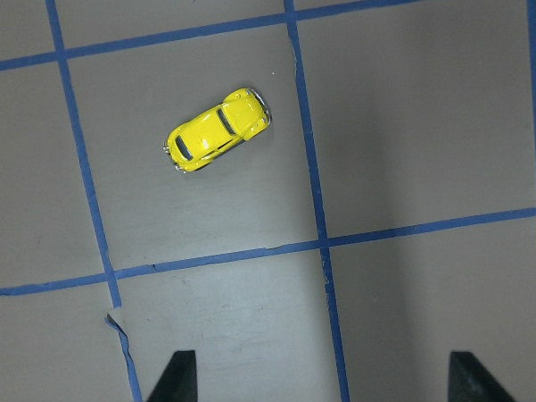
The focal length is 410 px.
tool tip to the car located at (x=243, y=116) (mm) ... 298
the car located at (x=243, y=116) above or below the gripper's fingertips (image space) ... above
